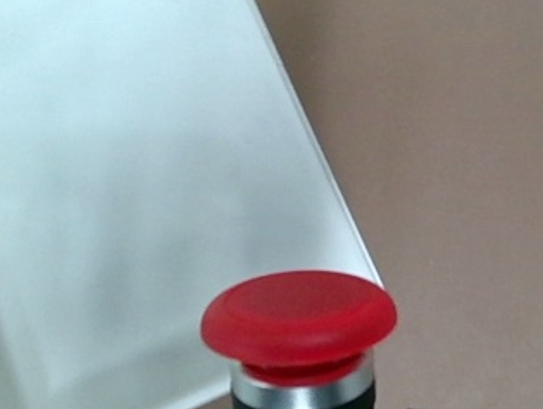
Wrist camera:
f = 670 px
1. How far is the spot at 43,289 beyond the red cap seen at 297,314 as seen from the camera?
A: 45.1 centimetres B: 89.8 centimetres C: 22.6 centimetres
C: 22.6 centimetres
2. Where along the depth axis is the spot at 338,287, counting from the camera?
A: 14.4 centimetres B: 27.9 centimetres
A: 14.4 centimetres
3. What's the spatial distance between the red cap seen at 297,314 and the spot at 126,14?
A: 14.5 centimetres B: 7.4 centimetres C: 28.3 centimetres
C: 28.3 centimetres
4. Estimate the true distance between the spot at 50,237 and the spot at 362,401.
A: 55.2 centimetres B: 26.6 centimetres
B: 26.6 centimetres
